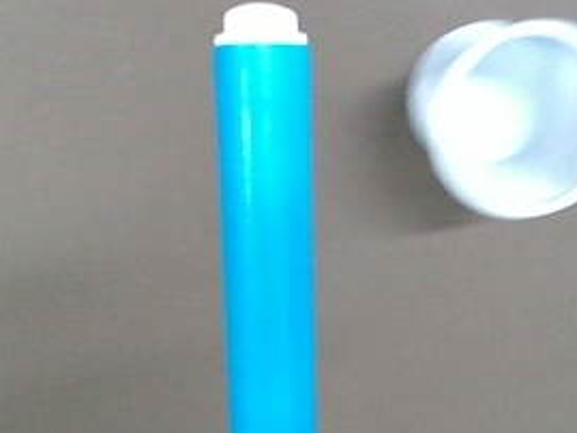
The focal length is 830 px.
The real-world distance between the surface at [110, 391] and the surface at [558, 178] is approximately 29.4 cm.
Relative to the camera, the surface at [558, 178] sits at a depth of 41.4 cm.
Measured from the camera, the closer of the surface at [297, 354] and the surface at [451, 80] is the surface at [297, 354].
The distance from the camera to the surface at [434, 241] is 49.8 cm.
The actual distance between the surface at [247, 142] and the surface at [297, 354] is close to 3.7 cm.
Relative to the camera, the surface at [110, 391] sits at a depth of 51.3 cm.
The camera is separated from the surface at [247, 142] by 13.3 cm.
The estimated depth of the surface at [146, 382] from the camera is 51.3 cm.
